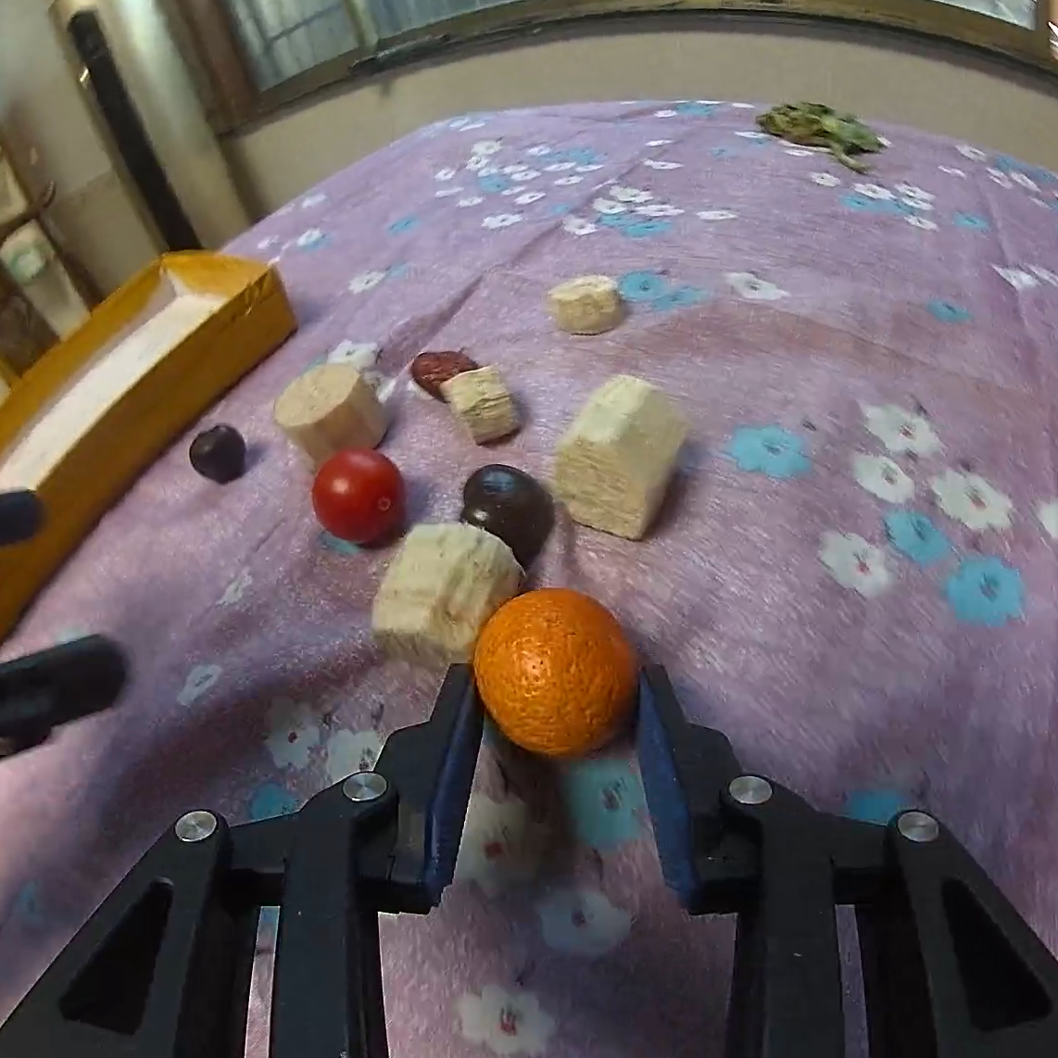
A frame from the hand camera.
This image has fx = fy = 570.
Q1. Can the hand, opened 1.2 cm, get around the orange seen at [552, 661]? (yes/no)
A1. no

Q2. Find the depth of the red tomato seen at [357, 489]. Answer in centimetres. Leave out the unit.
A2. 15.9

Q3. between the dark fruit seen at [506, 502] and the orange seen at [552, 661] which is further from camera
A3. dark fruit

